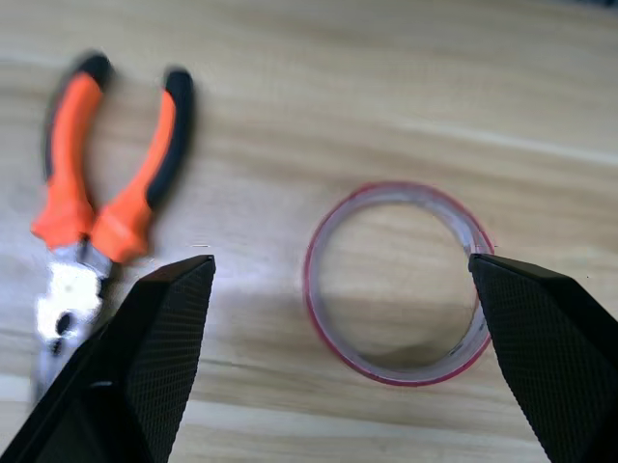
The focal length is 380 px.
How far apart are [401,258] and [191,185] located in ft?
0.359

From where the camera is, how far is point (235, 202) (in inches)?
7.28

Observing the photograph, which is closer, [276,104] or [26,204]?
[26,204]

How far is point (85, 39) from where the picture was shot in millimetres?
194

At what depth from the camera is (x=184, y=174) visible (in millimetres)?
184

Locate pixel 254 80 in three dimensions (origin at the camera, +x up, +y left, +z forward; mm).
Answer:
(81, 26, 204)

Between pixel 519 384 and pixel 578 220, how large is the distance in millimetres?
174

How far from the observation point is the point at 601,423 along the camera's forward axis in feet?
0.203

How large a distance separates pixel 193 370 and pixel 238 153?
12.6cm

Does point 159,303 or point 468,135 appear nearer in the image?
point 159,303

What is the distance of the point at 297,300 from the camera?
180 mm

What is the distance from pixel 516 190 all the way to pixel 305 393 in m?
0.156

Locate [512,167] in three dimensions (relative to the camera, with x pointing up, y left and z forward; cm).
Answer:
(3.6, -11.8, 21.4)

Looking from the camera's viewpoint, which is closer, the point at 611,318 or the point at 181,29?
the point at 611,318

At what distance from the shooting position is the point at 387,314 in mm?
186

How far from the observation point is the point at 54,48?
0.190 m

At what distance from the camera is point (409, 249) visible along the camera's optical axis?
19.5 cm
